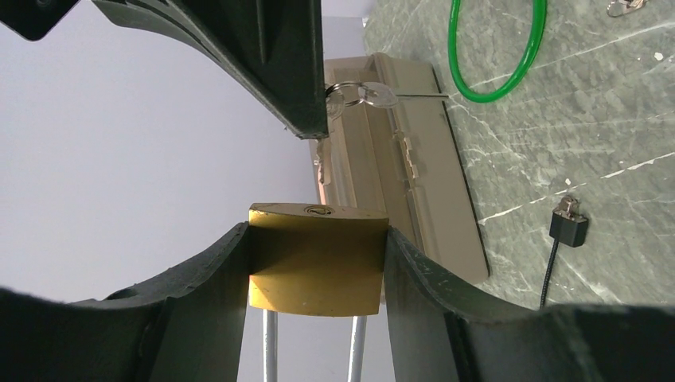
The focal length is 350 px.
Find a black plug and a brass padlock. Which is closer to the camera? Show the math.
Black plug: at (568, 230), depth ≈ 37.5 cm
Brass padlock: at (317, 243), depth ≈ 13.6 cm
Depths: 13.6 < 37.5
Answer: brass padlock
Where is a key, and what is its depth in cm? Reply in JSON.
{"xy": [378, 95], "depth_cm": 15.5}
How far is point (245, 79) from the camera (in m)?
0.139
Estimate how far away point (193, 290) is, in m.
0.078
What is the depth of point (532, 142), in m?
0.435
